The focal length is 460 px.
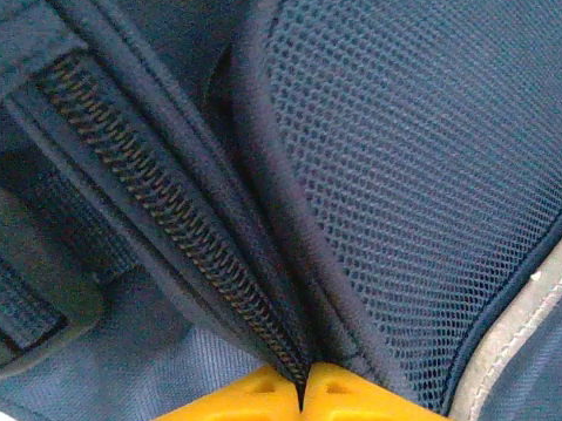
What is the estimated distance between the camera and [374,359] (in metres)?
0.095

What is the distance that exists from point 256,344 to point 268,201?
1.07 inches

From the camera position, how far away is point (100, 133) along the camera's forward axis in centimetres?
6.9

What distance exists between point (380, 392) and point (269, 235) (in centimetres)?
3.4

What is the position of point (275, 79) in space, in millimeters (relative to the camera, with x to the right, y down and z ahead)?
(-1, -24, 84)

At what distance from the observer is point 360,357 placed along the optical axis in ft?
0.308

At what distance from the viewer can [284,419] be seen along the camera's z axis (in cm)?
6.8

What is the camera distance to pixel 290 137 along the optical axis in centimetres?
8.6

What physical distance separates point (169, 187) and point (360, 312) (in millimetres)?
47

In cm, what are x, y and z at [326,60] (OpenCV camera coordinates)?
(0.9, -2.9, 9.0)

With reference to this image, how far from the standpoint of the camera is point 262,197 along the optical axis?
0.284 feet

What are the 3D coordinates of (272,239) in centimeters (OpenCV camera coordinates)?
(-0.1, 0.6, 8.7)

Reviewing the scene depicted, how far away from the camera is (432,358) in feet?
0.368

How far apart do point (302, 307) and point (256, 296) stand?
12 mm

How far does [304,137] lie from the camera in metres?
0.088

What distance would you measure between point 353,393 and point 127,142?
55 mm

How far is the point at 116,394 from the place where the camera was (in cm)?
12.0
